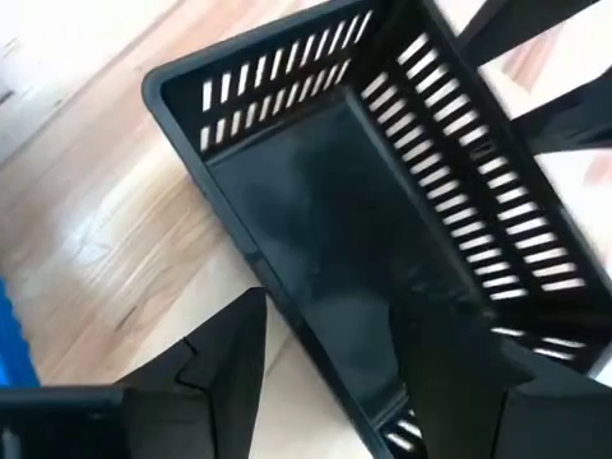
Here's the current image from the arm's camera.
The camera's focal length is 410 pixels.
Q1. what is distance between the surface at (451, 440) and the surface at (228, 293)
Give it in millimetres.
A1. The actual distance between the surface at (451, 440) and the surface at (228, 293) is close to 100 mm.

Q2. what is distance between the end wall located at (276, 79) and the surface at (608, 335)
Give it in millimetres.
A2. The actual distance between the end wall located at (276, 79) and the surface at (608, 335) is close to 146 mm.

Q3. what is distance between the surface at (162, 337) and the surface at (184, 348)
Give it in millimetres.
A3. The actual distance between the surface at (162, 337) and the surface at (184, 348) is close to 84 mm.

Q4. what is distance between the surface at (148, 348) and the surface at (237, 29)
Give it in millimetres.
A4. The actual distance between the surface at (148, 348) and the surface at (237, 29) is close to 138 mm.

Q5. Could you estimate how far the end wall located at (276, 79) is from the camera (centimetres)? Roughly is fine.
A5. The end wall located at (276, 79) appears at a camera distance of 15 cm.

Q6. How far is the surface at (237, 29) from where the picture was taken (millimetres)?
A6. In camera coordinates, the surface at (237, 29) has a depth of 182 mm.

